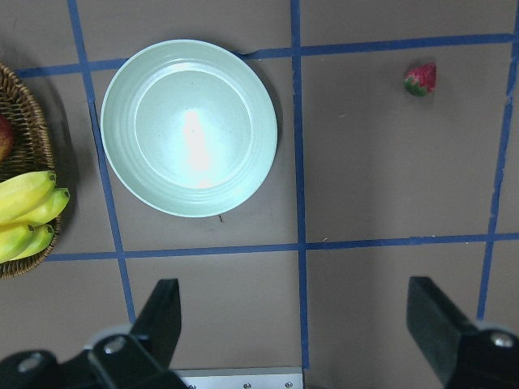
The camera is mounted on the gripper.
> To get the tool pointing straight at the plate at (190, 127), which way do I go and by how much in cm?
10.6 to the left, then 5.5 up
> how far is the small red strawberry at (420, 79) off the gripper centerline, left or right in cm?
14.7 to the right
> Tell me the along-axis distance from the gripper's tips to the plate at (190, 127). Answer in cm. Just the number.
29.5
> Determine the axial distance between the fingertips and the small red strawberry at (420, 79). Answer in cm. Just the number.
27.6
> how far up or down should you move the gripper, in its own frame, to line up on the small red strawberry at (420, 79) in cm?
10.7 up
